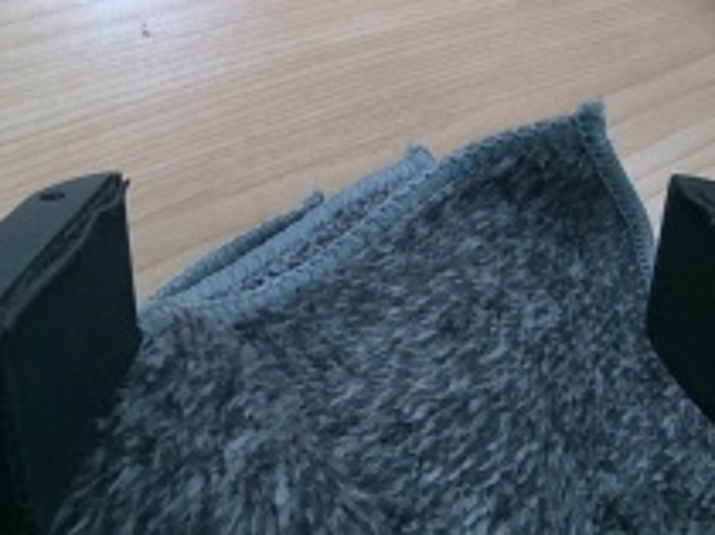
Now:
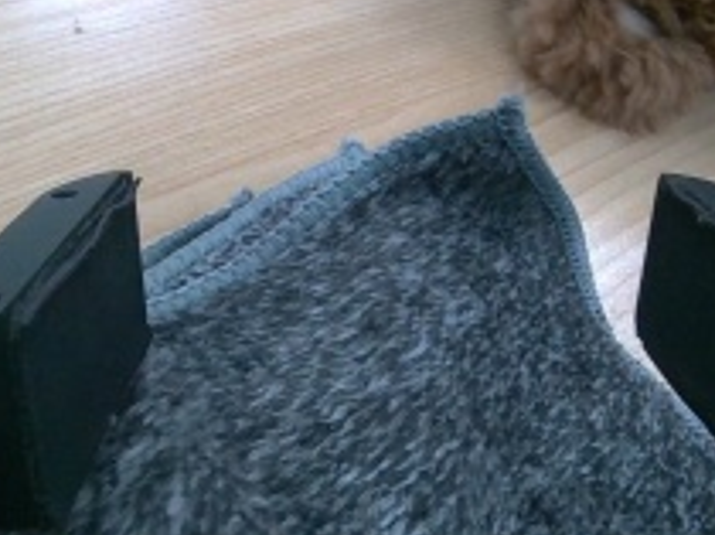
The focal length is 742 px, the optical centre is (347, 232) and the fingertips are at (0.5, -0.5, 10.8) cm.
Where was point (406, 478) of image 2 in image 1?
[489, 479]
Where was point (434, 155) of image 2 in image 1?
[510, 159]
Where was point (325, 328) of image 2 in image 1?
[403, 329]
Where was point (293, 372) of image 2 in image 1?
[372, 372]
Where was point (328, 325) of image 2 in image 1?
[406, 325]
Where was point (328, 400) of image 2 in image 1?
[408, 399]
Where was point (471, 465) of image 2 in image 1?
[551, 467]
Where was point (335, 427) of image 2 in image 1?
[416, 427]
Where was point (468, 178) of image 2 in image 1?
[542, 184]
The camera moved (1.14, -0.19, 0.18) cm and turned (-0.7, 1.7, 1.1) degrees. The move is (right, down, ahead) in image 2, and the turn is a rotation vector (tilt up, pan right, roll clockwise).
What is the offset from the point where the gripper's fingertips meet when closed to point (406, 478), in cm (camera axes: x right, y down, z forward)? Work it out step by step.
Match in image 1: (489, 479)
Lens distortion: small
Without the rotation = (489, 479) rotated by (0.7, -1.7, -1.1) degrees = (470, 465)
Disparity in x = 470 - 406 = 64 px
Pixels from centre = 470 - 347 = 123 px
Depth = (focal length * move right - pixels from centre * move ahead) / disparity = (742 * 1.14 - 123 * 0.18) / 64 = (845.88 - 22.14) / 64 = 823.74 / 64 = 12.9 cm
Right of the camera = (x - centre x) * depth / focal length = (406 - 347) * 12.9 / 742 = 1.0 cm
Down from the camera = (y - centre y) * depth / focal length = (478 - 232) * 12.9 / 742 = 4.3 cm
From the fingertips = (right, down, depth) - fingertips = (1.0, 4.3, 12.9) - (0.5, -0.5, 10.8) = (0.5, 4.8, 2.1) cm
If I closed now, would that point be between the fingertips? no
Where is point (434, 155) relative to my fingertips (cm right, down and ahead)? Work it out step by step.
Match in image 1: (510, 159)
Lens distortion: small
Without the rotation = (510, 159) rotated by (0.7, -1.7, -1.1) degrees = (486, 147)
Disparity in x = 486 - 434 = 52 px
Pixels from centre = 486 - 347 = 139 px
Depth = (focal length * move right - pixels from centre * move ahead) / disparity = (742 * 1.14 - 139 * 0.18) / 52 = (845.88 - 25.02) / 52 = 820.86 / 52 = 15.8 cm
Right of the camera = (x - centre x) * depth / focal length = (434 - 347) * 15.8 / 742 = 1.9 cm
Down from the camera = (y - centre y) * depth / focal length = (155 - 232) * 15.8 / 742 = -1.6 cm
From the fingertips = (right, down, depth) - fingertips = (1.9, -1.6, 15.8) - (0.5, -0.5, 10.8) = (1.4, -1.1, 5.0) cm
If I closed now, would that point be between the fingertips? no
